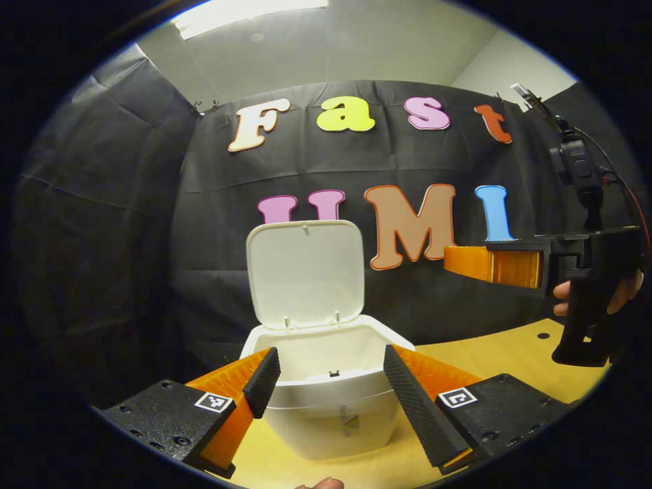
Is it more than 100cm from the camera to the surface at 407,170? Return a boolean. False
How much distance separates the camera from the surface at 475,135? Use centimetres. 59.4
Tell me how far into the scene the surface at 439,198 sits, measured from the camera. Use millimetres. 644
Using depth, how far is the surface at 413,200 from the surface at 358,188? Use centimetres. 18.9
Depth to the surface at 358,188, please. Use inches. 27.3
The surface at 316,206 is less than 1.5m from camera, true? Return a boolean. True
